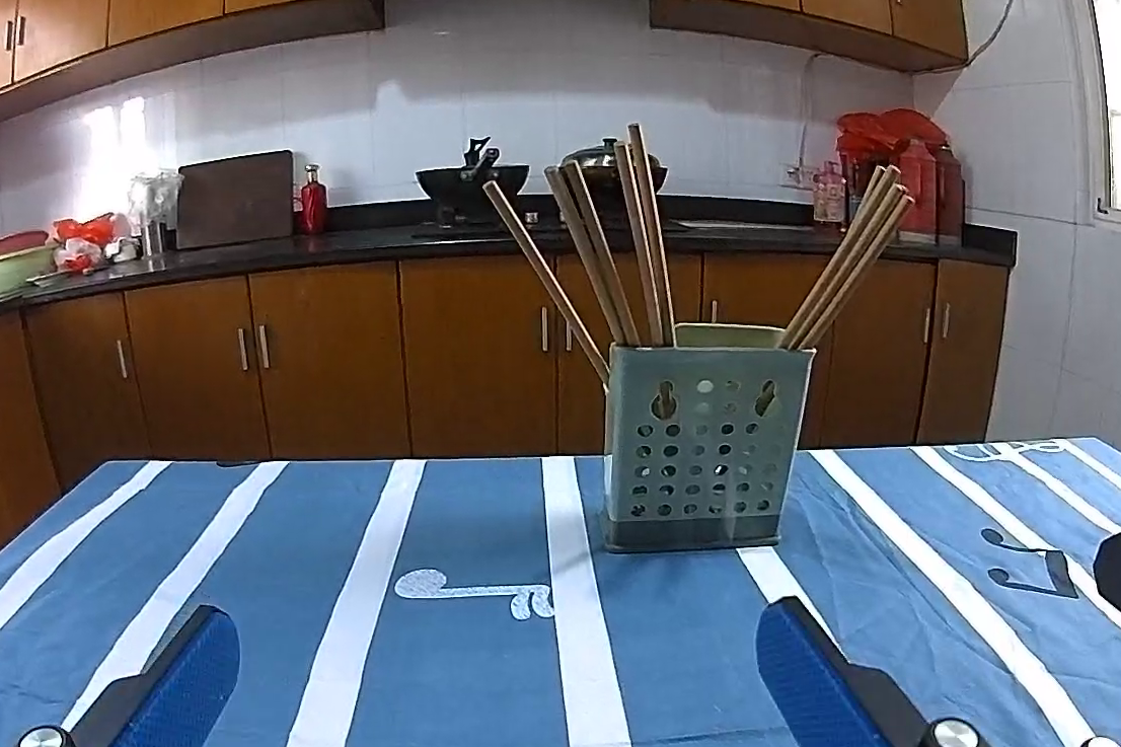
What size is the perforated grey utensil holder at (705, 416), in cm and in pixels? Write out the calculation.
True size ≈ 15.3 cm
Edges: (703, 548), (712, 324)
Apparent size = √((712 − 703)² + (548 − 324)²) = 224 px
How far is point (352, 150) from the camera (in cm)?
183.9
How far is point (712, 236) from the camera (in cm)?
144.6
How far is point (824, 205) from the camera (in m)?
1.874
